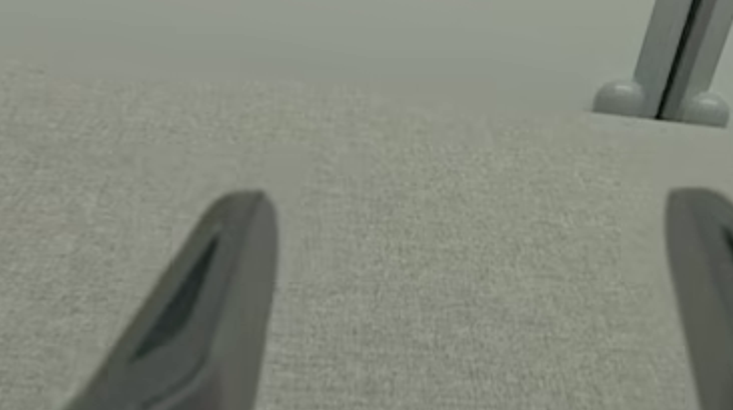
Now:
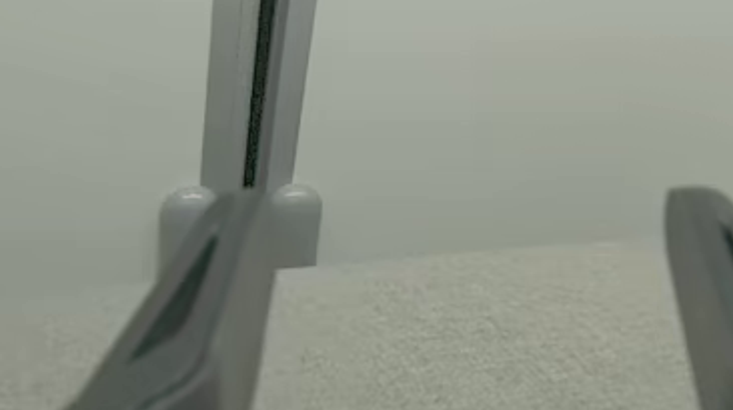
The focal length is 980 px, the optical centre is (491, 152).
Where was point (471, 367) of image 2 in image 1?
out of view
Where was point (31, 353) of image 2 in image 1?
[589, 133]
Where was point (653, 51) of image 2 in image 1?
out of view
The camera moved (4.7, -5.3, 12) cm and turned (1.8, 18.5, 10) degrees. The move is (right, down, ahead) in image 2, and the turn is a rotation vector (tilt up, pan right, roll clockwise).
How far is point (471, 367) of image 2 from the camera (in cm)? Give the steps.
In image 1: out of view, so can't triangulate
Depth by eye ≈ 33.1 cm
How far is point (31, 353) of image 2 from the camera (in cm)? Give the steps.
In image 1: (589, 133)
Lens distortion: small
Corrected for the turn = (589, 133) rotated by (-1.8, -18.5, -10) degrees = (268, 175)
Shift in x = 268 - 31 = 237 px
Pixels from centre = 268 - 491 = -223 px
Depth = (focal length * move right - pixels from centre * move ahead) / shift = (980 * 4.7 - (-223) * 12) / 237 = (4606 - (-2676)) / 237 = 7282 / 237 = 30.7 cm
